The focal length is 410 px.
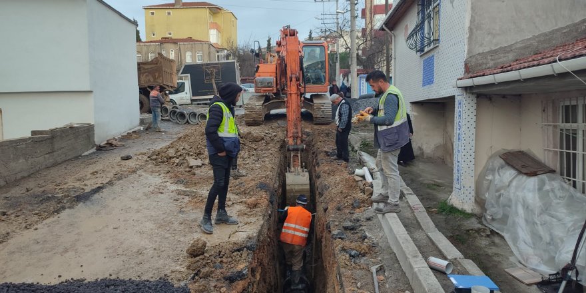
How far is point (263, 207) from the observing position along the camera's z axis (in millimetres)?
6688

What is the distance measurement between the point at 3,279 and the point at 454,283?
452cm

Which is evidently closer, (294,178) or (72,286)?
(72,286)

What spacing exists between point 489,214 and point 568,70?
8.47ft

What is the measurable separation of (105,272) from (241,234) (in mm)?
1710

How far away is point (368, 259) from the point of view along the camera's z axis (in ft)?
15.9

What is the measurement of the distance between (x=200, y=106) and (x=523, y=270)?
19.3 m

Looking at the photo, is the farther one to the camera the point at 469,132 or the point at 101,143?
the point at 101,143

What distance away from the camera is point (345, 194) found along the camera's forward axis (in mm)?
7125

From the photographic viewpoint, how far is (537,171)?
5355 mm

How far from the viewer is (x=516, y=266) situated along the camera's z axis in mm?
4766

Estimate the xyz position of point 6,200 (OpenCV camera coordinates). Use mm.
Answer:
(-4893, 915, 6934)

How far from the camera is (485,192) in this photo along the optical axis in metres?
6.10

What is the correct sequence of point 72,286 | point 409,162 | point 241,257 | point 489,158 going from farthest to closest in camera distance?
point 409,162 → point 489,158 → point 241,257 → point 72,286

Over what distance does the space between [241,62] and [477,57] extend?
41608 mm

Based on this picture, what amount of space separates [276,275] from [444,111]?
20.2ft

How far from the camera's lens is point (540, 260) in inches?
181

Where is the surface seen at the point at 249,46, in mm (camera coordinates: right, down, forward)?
(-5486, -12522, 51094)

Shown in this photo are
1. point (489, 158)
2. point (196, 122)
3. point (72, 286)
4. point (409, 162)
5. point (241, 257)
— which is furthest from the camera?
point (196, 122)

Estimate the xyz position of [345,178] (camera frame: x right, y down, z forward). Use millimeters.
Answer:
(1036, 619, 7949)

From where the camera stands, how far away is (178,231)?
5598mm

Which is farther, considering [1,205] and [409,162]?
[409,162]

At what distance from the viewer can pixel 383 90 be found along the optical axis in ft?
18.0
